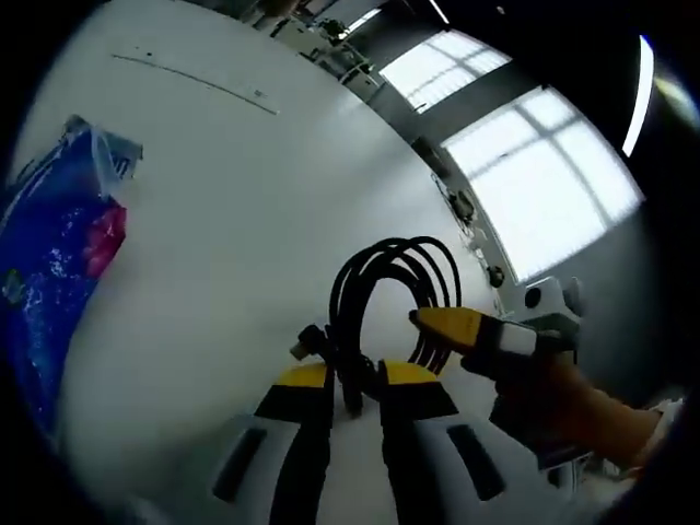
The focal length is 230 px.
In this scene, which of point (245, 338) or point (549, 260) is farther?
point (549, 260)

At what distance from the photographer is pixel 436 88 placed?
8.050 ft

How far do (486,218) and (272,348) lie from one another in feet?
7.542

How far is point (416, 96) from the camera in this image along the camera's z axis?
2.670 m

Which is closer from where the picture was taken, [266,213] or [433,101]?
[266,213]

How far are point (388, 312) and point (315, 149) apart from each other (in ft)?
0.795

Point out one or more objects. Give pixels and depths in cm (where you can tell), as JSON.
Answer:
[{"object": "blue plastic bag", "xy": [55, 252]}, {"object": "white table", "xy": [241, 186], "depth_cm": 17.4}, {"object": "coiled black cable", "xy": [388, 275]}]

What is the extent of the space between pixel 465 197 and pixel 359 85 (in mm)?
2370

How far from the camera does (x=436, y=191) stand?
3.228 feet

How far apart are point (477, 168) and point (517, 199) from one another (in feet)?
1.830

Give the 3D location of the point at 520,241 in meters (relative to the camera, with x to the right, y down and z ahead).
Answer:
(1.516, -0.175, 1.746)

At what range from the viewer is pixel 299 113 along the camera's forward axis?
0.320 metres

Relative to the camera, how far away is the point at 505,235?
1848 millimetres

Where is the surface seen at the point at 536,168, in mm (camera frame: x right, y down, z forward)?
(1789, -903, 1640)

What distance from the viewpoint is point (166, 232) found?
0.109m

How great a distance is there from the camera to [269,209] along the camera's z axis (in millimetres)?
189

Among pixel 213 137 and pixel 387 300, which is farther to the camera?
pixel 387 300

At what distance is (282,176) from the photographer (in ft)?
0.727
